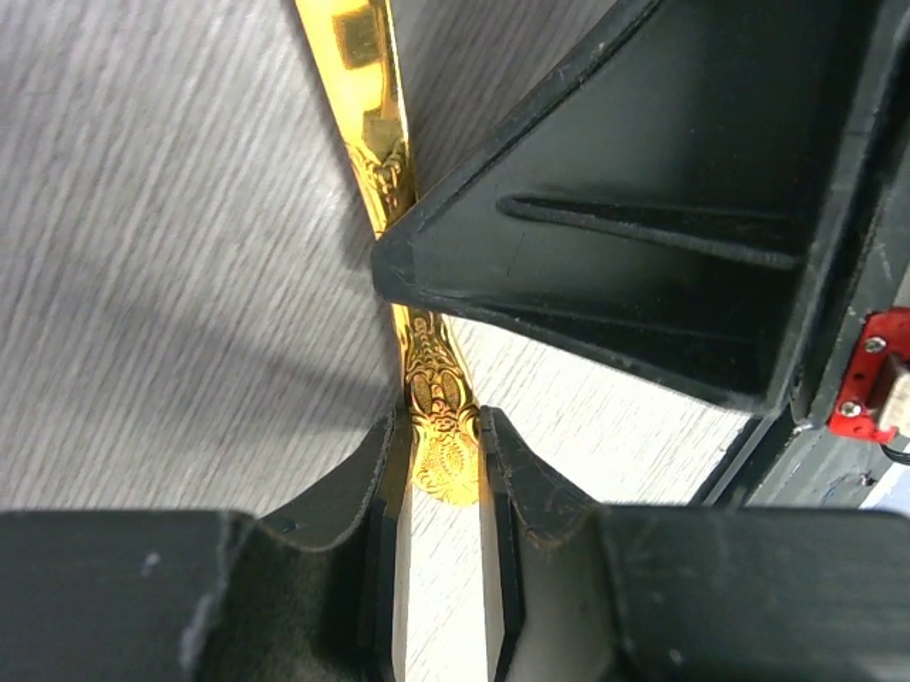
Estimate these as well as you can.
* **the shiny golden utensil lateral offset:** 17 mm to the left
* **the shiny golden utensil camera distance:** 105 mm
